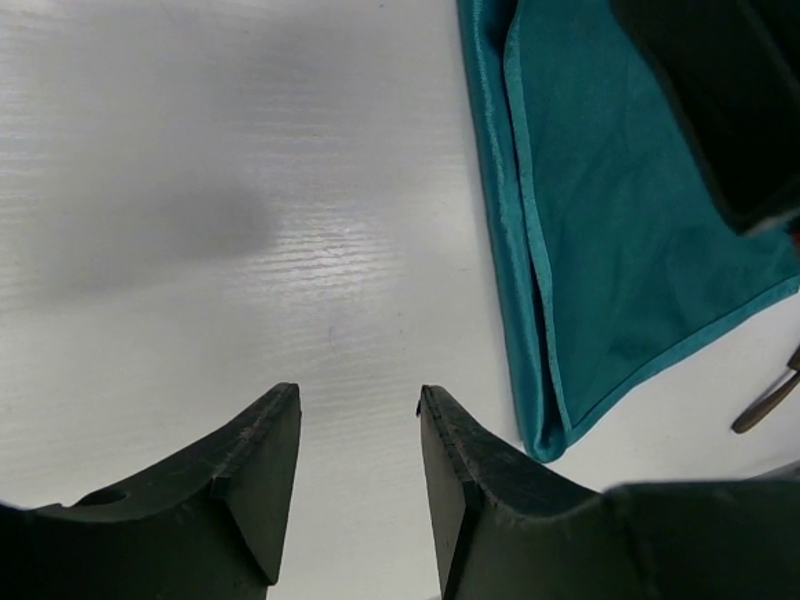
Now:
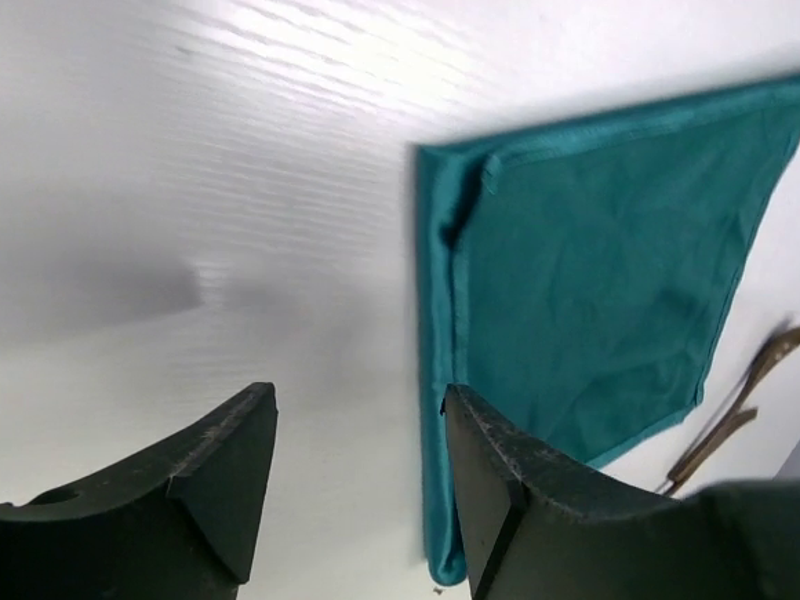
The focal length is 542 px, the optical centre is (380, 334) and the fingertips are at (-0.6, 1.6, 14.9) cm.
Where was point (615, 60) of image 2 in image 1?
out of view
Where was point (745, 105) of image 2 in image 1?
out of view
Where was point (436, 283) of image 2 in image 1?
[489, 94]
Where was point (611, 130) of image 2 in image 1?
out of view
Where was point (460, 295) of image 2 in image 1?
[516, 110]
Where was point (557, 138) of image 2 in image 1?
out of view
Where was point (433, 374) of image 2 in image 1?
[501, 209]
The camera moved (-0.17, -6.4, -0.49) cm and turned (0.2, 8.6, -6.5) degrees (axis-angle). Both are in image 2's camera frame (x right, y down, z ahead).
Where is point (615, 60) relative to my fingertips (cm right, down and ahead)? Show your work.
In image 1: out of view, so can't triangulate
Depth: about 20.7 cm
Right of the camera: about 9.1 cm
Down from the camera: about -10.6 cm
Offset = (right, down, depth) - fingertips = (9.1, -10.6, 20.7) - (-0.6, 1.6, 14.9) = (9.7, -12.2, 5.8) cm
Is that point where the fingertips would close? no
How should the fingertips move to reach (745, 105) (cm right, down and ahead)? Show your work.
In image 1: out of view, so can't triangulate
Depth: about 23.8 cm
Right of the camera: about 16.3 cm
Down from the camera: about -10.2 cm
Offset = (right, down, depth) - fingertips = (16.3, -10.2, 23.8) - (-0.6, 1.6, 14.9) = (16.9, -11.8, 8.9) cm
Is that point where the fingertips would close? no
